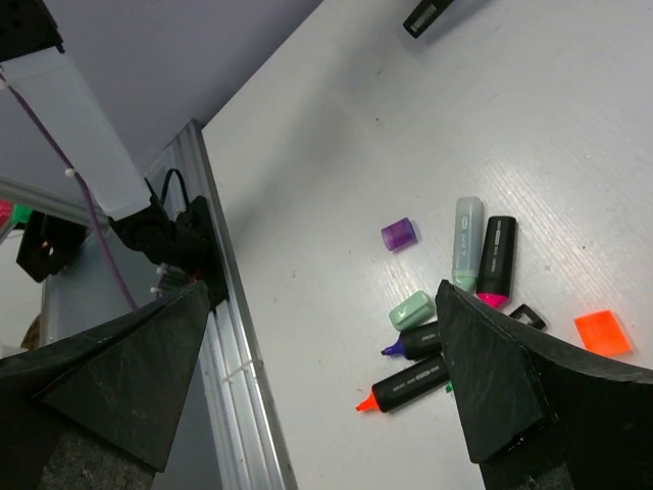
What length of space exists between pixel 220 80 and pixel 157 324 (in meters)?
0.711

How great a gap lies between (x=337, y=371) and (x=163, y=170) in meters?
0.558

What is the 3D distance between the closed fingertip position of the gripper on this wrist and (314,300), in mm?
325

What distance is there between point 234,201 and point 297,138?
141mm

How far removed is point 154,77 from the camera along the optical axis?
678mm

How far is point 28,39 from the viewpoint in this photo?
339 mm

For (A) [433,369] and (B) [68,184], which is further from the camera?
(B) [68,184]

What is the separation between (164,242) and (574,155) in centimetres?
47.8

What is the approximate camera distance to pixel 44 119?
1.262 feet

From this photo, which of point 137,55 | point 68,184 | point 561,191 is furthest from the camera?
point 68,184

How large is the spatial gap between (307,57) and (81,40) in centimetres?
34.2

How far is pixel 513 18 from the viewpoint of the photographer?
425mm

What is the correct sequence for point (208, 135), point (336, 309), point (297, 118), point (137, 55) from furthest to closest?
point (208, 135), point (137, 55), point (297, 118), point (336, 309)

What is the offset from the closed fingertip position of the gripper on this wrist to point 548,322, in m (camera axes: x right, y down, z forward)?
(0.179, 0.046, 0.174)

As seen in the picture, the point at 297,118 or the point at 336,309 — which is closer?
the point at 336,309

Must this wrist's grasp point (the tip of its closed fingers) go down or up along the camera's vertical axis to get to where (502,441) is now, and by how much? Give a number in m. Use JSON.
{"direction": "down", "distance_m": 0.027}

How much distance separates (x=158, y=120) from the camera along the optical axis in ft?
2.440

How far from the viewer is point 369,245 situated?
447 millimetres

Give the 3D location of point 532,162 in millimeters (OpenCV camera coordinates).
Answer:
(183, -74, 369)

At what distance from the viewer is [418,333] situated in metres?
0.369

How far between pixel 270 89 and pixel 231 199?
0.193 m

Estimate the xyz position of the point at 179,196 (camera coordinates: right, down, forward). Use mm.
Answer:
(-278, -83, 714)

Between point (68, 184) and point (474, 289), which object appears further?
point (68, 184)

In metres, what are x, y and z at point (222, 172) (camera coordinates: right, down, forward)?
(-0.185, -0.117, 0.662)

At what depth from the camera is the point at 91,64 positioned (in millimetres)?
627

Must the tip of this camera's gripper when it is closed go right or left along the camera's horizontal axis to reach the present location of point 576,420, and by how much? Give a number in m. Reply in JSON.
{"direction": "right", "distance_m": 0.044}

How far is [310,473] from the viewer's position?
40.6 cm
